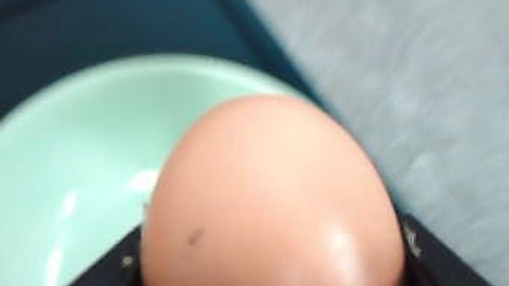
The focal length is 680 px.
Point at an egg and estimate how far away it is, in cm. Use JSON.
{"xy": [273, 256], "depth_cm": 10.1}
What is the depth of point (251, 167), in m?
0.108
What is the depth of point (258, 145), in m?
0.112
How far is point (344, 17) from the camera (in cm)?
32.5
